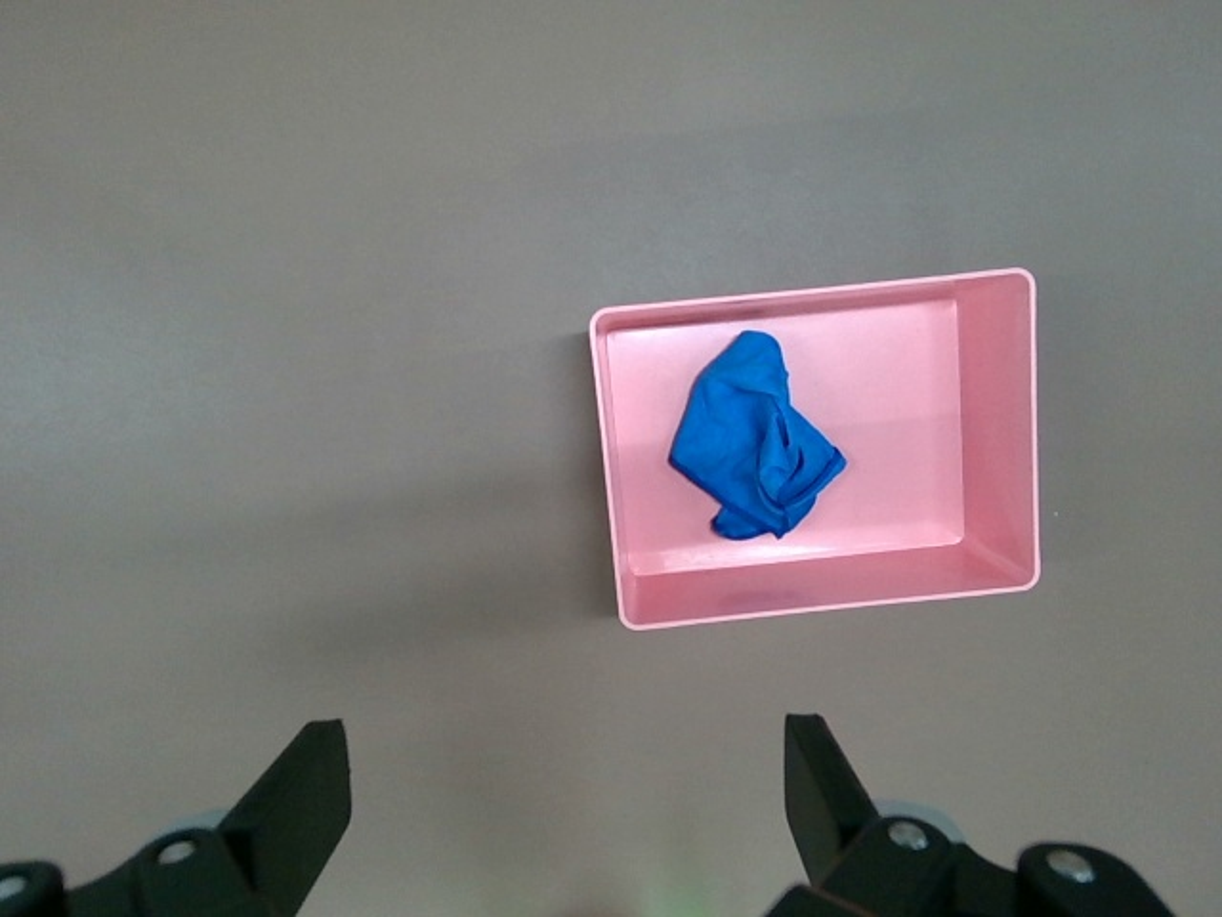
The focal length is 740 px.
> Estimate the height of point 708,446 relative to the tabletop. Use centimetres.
2.0
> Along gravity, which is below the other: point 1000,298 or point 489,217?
point 489,217
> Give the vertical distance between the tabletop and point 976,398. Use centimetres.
2.1
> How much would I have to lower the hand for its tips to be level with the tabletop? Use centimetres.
47.0
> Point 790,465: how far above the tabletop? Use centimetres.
5.0
